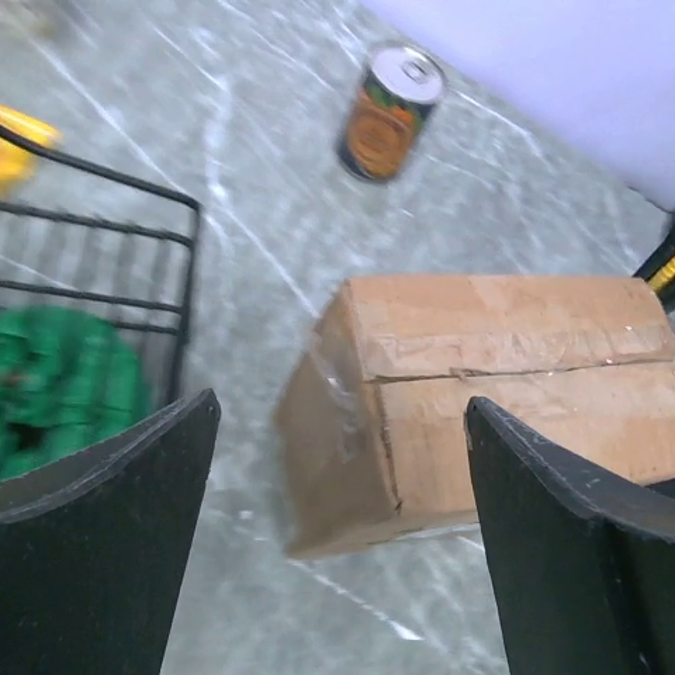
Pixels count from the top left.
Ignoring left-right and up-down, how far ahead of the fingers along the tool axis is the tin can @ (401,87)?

about 0.386m

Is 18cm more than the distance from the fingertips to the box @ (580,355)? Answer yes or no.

yes

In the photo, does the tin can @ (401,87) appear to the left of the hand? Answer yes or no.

no

